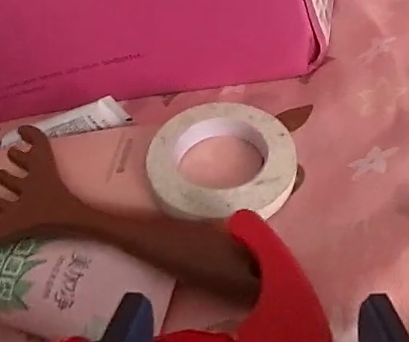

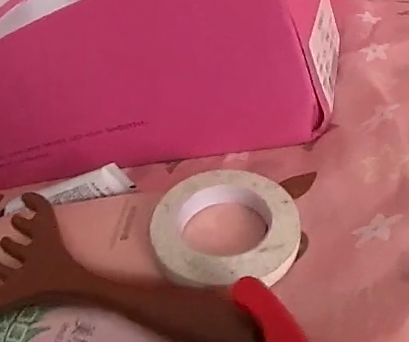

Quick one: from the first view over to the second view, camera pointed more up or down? Up
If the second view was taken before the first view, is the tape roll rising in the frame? Yes
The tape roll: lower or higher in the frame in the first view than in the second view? Higher
